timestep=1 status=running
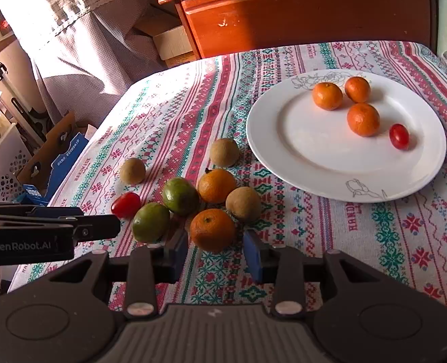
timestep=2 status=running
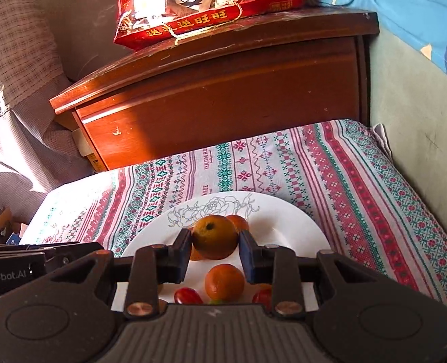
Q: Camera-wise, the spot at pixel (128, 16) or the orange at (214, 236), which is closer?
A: The orange at (214, 236).
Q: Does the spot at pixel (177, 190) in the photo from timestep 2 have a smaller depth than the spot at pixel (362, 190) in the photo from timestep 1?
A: No.
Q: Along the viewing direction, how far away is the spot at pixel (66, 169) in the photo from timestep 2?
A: Roughly 55.5 cm.
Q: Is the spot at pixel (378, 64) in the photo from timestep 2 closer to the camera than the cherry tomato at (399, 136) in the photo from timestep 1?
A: No.
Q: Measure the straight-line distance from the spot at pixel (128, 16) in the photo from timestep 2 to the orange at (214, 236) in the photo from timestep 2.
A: Roughly 51.6 cm.
